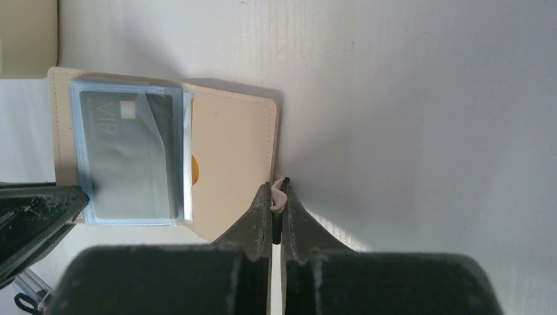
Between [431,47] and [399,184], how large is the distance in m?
0.05

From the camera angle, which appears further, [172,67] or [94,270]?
[172,67]

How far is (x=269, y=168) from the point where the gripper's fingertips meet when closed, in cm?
1.2

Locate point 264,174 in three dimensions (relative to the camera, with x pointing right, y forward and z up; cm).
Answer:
(-0.9, 15.4, -0.9)

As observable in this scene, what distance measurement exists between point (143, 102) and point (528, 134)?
185mm

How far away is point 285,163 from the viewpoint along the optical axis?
14.9 cm

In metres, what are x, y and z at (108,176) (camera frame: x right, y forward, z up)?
(-0.112, 0.183, -0.012)

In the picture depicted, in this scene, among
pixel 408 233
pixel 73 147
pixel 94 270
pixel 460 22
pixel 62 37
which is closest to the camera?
pixel 94 270

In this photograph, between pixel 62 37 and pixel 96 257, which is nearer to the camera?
pixel 96 257

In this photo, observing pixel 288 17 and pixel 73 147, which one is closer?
pixel 288 17

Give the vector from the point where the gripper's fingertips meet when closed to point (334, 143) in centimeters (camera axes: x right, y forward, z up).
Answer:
(2.6, -1.8, 2.3)

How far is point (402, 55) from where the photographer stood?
10.9 centimetres

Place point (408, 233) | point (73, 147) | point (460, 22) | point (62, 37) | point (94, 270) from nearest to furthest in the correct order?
1. point (94, 270)
2. point (460, 22)
3. point (408, 233)
4. point (73, 147)
5. point (62, 37)

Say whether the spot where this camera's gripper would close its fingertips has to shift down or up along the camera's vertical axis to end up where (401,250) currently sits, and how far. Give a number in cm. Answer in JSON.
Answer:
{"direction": "down", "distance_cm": 2.5}

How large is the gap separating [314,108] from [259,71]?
0.123 ft

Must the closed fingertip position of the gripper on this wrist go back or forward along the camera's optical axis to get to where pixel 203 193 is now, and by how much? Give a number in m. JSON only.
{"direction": "forward", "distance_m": 0.032}

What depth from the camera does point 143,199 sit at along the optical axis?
18.7cm

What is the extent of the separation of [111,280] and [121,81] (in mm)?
171

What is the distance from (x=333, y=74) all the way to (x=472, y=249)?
0.295ft

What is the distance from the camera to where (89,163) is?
18.0 centimetres

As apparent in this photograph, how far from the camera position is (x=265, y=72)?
0.14 m

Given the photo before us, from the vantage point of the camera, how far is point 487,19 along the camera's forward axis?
0.303 ft

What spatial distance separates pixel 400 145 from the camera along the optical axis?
4.55 inches

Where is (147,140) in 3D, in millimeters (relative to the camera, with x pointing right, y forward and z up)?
(-84, 177, 11)

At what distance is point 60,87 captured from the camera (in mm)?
171

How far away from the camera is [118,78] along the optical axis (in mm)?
171
